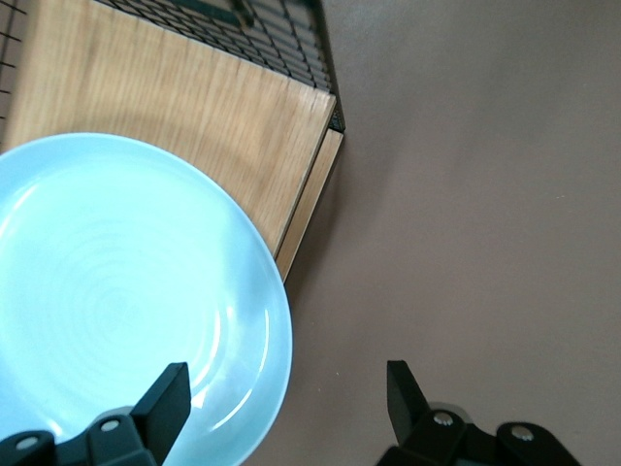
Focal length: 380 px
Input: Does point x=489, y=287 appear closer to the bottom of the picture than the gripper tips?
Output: No.
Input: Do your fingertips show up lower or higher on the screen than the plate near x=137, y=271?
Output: Lower.
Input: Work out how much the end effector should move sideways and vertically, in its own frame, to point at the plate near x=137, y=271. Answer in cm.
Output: Left by 7.6 centimetres, then up by 3.9 centimetres.
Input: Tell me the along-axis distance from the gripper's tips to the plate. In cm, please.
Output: About 2.7 centimetres.
